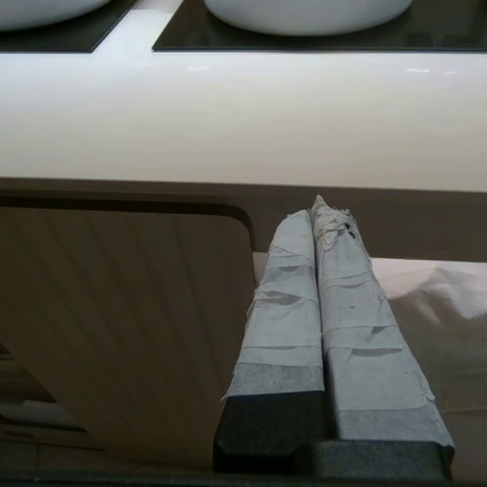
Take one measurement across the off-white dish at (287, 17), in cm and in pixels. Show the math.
Actual size ≈ 24.4 cm
Edges: (218, 17), (394, 17)
Size in pixels = 394 - 218 = 176 px
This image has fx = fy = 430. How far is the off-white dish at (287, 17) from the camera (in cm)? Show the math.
Depth = focal length × actual size / size in pixels = 430 × 24.4 / 176 = 59.6 cm
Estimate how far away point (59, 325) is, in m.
0.593
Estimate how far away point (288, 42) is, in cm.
57.3
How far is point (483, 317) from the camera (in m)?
0.635
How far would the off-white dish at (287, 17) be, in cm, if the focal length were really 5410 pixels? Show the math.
Depth = focal length × actual size / size in pixels = 5410 × 24.4 / 176 = 750.0 cm
